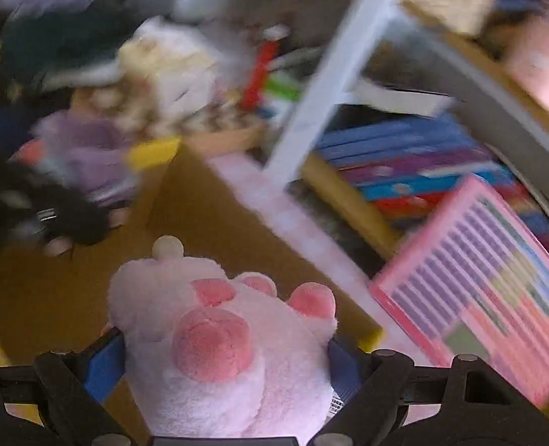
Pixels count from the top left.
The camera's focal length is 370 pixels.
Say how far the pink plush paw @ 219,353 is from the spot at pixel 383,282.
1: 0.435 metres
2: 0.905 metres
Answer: 1
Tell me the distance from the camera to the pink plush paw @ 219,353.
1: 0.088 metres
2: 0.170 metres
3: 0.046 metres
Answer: 1
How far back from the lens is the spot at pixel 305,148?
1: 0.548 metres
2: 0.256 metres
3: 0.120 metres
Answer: 1
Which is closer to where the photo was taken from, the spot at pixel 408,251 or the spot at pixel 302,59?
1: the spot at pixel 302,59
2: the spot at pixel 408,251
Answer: 2
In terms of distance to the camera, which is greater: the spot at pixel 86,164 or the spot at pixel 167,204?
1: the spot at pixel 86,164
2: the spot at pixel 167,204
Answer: 2
